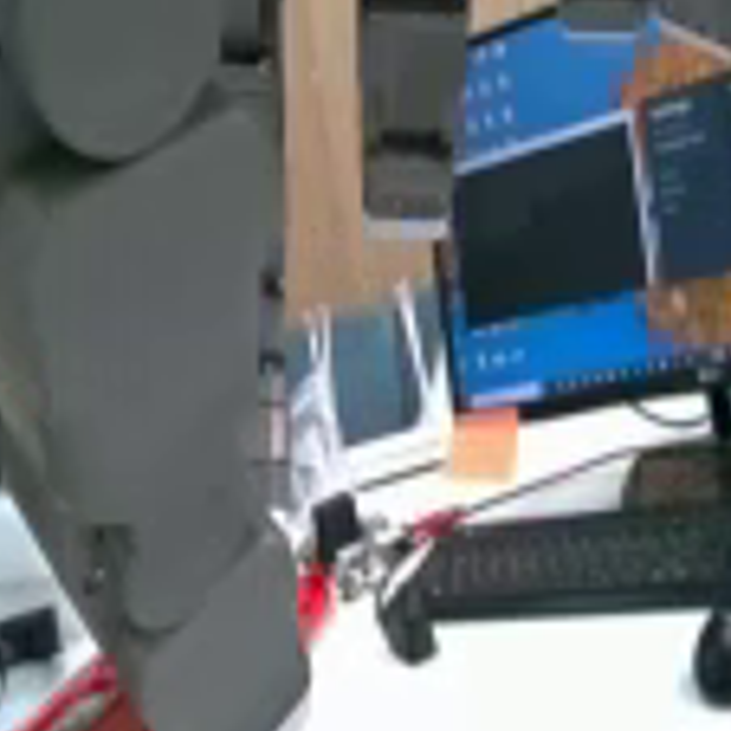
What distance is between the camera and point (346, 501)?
3.337 feet

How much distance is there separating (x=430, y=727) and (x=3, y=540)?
59.8cm

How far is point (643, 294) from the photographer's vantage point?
35.05 inches

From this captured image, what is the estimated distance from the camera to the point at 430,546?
0.91m

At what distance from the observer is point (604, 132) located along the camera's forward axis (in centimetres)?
90.5

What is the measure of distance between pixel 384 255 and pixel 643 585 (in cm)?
200.4

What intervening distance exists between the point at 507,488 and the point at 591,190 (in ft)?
0.96

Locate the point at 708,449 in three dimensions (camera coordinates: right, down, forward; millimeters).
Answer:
(360, 66, 929)

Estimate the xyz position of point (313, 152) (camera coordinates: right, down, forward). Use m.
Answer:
(-0.158, -0.494, 2.706)

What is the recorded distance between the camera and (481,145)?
966mm

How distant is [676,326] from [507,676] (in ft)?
1.17

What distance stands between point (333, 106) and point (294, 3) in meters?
0.27

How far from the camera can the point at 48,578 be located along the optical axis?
3.272 feet

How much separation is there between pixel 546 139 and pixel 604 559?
13.74 inches

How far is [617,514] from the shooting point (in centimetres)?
84.4

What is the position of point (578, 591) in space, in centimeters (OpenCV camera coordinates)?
(17.4, 13.9, 72.7)

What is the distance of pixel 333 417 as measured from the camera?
1200mm

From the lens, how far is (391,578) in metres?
0.91
